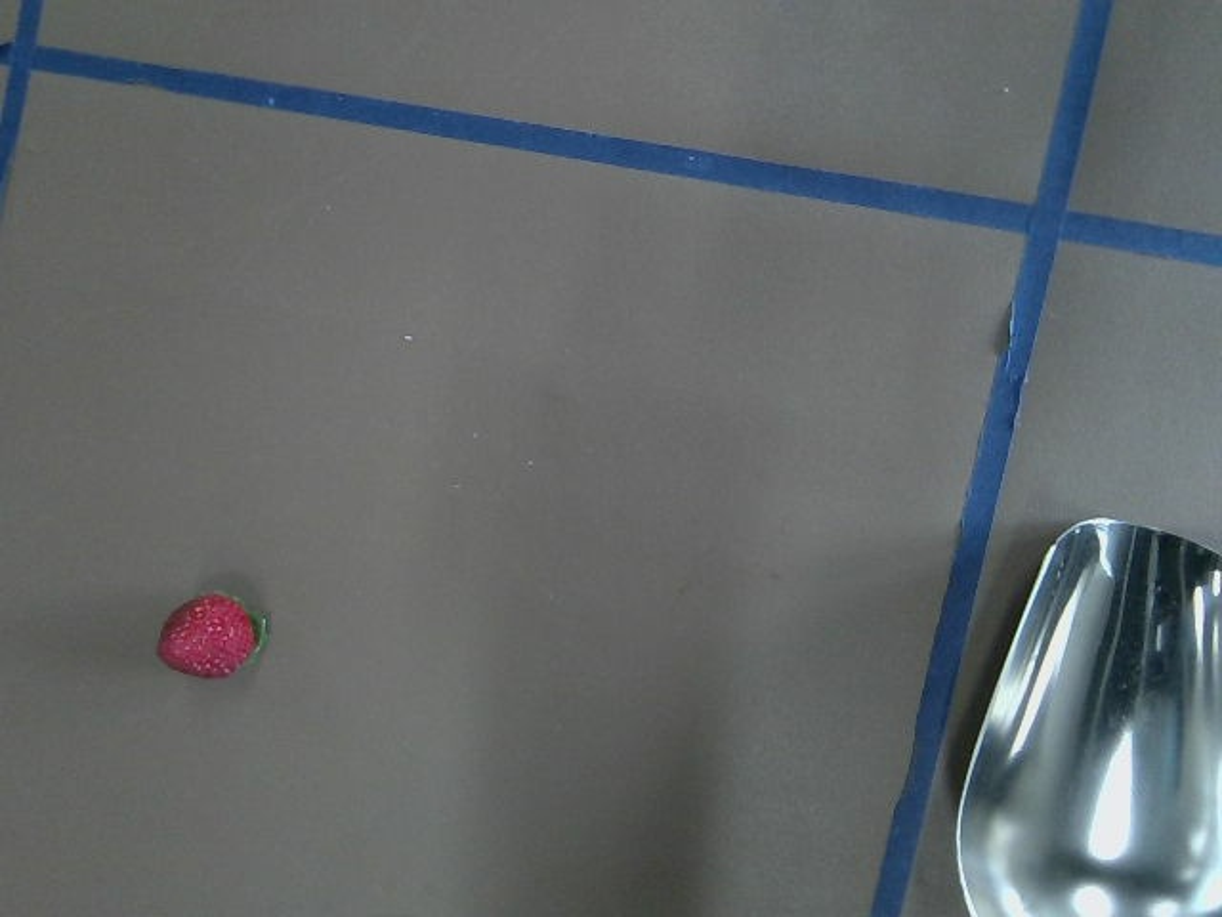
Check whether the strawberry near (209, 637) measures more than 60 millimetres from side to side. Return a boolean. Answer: false
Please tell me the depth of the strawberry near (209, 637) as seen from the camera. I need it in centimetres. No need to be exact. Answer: In camera coordinates, the strawberry near (209, 637) has a depth of 32 centimetres.
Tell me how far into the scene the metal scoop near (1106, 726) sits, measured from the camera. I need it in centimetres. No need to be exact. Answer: In camera coordinates, the metal scoop near (1106, 726) has a depth of 28 centimetres.
